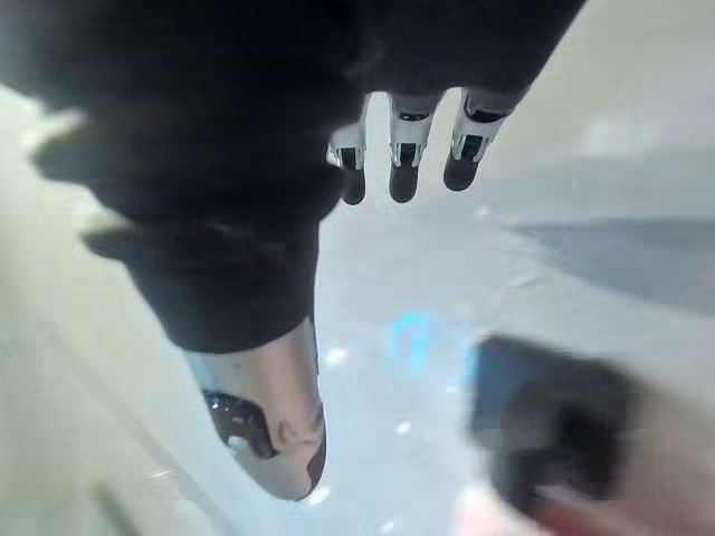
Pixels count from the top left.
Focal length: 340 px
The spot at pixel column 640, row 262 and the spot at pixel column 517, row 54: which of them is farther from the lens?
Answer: The more distant is the spot at pixel column 640, row 262.
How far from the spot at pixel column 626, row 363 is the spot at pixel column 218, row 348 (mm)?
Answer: Estimated: 179 mm.
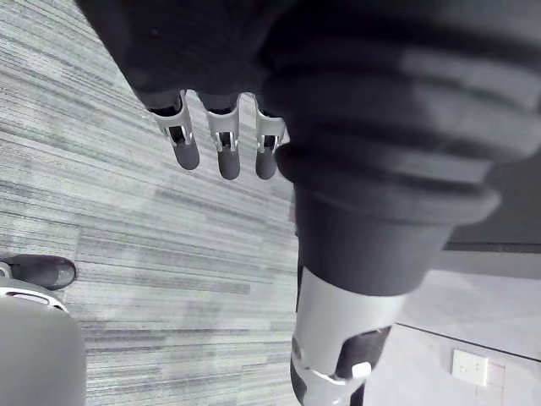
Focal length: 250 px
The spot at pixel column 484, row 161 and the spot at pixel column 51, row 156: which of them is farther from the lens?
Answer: The more distant is the spot at pixel column 51, row 156.
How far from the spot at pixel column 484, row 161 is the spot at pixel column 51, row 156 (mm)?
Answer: Estimated: 695 mm.
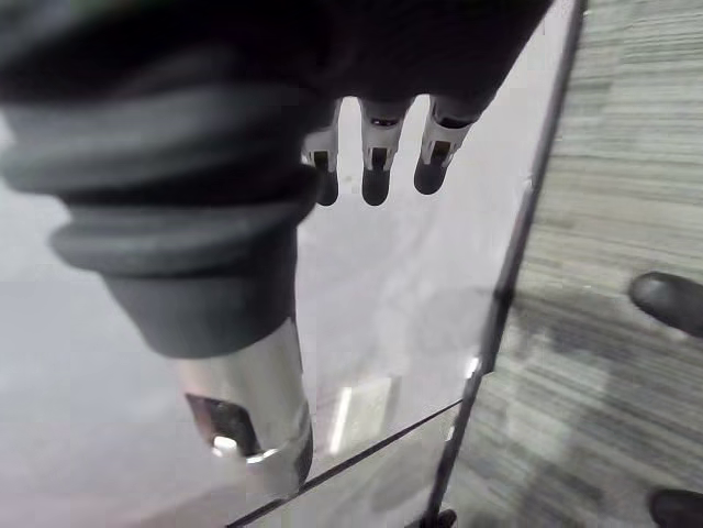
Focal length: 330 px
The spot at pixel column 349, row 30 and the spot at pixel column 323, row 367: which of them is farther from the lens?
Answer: The more distant is the spot at pixel column 323, row 367.
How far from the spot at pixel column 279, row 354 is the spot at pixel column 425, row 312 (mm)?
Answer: Estimated: 395 mm.
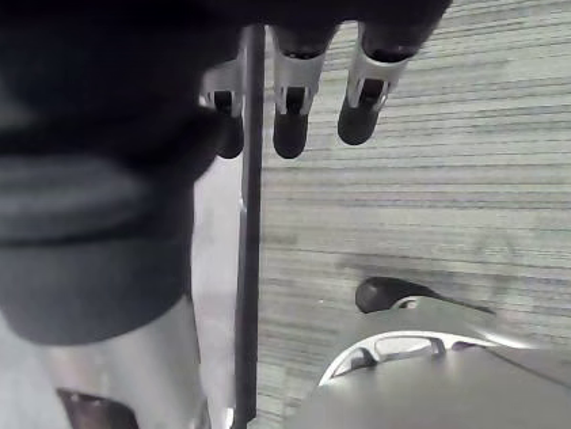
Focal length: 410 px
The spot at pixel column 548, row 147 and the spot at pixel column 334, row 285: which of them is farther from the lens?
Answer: The more distant is the spot at pixel column 334, row 285.
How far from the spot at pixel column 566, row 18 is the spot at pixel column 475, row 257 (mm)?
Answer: Estimated: 339 mm.
